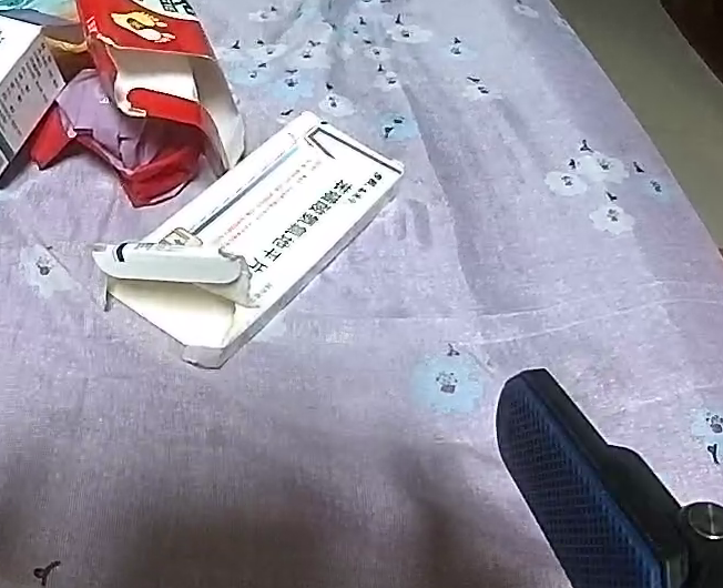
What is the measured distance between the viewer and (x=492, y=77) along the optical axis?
354 millimetres

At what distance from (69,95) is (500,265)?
18.0cm

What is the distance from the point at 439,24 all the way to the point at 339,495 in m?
0.310

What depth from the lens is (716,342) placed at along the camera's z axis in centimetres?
23.7

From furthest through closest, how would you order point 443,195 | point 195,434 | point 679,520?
point 443,195, point 195,434, point 679,520

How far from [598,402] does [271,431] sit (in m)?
0.106

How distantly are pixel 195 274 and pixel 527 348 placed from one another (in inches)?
4.43

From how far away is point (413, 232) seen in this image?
0.853ft

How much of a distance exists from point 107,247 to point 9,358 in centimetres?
4.7

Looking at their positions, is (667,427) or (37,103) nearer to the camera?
(667,427)

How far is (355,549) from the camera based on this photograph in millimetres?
170

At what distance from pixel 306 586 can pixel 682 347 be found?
157mm

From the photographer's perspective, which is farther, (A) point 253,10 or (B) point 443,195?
(A) point 253,10

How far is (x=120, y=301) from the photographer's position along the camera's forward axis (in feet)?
0.695

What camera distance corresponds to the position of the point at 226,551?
0.163 metres

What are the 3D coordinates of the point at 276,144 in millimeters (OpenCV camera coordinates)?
(-32, -58, 258)

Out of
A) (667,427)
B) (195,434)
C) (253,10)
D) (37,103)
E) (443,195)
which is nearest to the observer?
(195,434)

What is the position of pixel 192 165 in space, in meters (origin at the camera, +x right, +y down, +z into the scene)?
(-0.065, -0.049, 0.252)

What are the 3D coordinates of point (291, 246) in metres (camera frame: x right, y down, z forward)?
(-0.023, -0.016, 0.226)

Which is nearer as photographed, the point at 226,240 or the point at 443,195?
the point at 226,240

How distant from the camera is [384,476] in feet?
0.614

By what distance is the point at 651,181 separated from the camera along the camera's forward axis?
0.993 ft

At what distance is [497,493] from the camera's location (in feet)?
0.618
